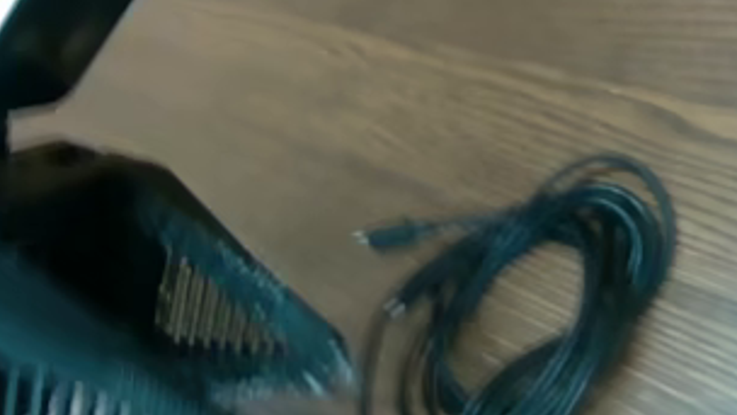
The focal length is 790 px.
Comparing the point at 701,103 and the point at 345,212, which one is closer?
the point at 701,103

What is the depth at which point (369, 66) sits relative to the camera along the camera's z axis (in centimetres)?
44.7

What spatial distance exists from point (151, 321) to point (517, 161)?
200 millimetres

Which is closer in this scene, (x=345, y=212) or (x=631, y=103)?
(x=631, y=103)

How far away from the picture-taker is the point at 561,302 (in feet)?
1.084

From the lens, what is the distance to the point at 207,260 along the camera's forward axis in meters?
0.216

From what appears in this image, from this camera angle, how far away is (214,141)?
0.512 m

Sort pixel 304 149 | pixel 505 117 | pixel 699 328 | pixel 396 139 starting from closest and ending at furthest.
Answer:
pixel 699 328
pixel 505 117
pixel 396 139
pixel 304 149

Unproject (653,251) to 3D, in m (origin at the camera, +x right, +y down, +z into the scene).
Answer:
(0.115, 0.018, 0.308)

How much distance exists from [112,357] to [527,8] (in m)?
0.298

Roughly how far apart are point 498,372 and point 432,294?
0.170 feet

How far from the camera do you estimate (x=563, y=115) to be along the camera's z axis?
359 millimetres

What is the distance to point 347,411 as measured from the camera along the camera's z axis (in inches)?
14.99

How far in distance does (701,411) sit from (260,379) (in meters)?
0.167

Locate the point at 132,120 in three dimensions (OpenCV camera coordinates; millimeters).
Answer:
(-167, -62, 578)

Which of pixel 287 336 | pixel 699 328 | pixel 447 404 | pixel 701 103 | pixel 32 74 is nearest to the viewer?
pixel 32 74

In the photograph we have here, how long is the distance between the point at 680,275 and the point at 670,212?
2.7cm

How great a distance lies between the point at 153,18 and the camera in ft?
1.984

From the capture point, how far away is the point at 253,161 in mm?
482

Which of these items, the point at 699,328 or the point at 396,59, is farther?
the point at 396,59

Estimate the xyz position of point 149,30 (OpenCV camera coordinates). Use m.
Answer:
(-0.162, -0.132, 0.604)

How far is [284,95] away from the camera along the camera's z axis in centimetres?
48.5
